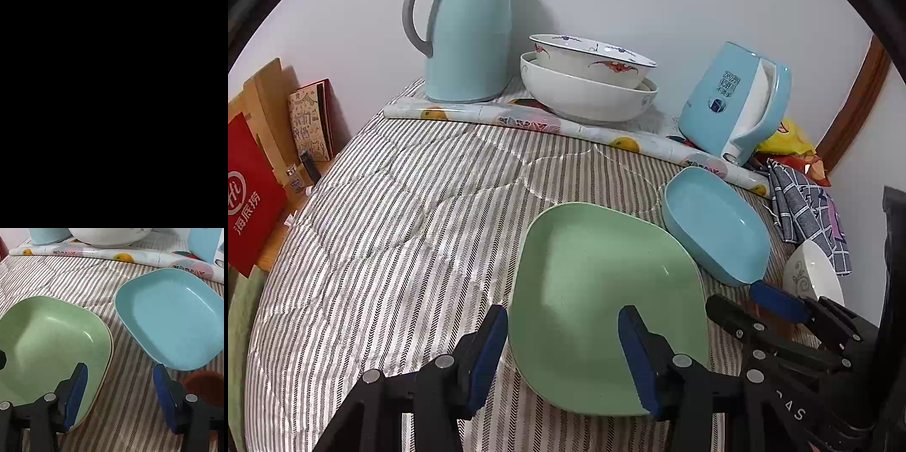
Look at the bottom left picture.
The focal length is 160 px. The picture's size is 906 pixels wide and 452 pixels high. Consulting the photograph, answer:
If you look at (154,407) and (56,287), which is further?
(56,287)

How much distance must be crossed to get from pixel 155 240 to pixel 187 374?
1.040ft

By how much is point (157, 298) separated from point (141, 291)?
0.95 inches

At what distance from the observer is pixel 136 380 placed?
0.543 ft

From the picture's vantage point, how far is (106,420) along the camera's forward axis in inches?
5.79

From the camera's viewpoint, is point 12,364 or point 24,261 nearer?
point 12,364

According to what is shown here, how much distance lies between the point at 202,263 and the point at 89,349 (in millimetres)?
234

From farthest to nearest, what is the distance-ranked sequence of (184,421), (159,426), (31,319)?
(31,319), (159,426), (184,421)

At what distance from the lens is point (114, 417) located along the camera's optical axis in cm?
14.8

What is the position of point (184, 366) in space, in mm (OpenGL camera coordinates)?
(74, -29, -150)

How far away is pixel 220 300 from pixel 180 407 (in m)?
0.181

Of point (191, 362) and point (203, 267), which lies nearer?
point (191, 362)

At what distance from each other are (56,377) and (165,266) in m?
0.238

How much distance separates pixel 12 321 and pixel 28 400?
0.097m

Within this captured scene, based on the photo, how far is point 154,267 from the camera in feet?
0.835

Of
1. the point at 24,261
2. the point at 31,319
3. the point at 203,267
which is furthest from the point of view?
the point at 24,261

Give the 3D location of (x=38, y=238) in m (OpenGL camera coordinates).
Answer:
(-0.196, 0.257, -0.316)

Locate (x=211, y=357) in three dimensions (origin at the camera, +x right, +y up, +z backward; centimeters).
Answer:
(10.2, -2.0, -14.2)

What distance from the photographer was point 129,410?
150 mm

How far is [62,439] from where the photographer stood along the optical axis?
0.137m

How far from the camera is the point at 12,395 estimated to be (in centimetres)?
14.6

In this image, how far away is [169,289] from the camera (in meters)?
0.217

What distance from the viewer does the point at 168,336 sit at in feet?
0.599
